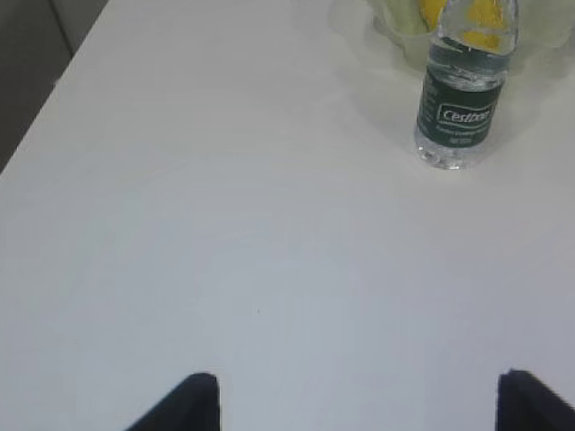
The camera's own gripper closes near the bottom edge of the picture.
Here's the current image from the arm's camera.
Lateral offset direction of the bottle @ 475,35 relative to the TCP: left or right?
right

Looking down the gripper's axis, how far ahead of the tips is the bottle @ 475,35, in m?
0.327 m

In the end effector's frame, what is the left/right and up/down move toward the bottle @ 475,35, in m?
0.081 m right and 0.068 m up

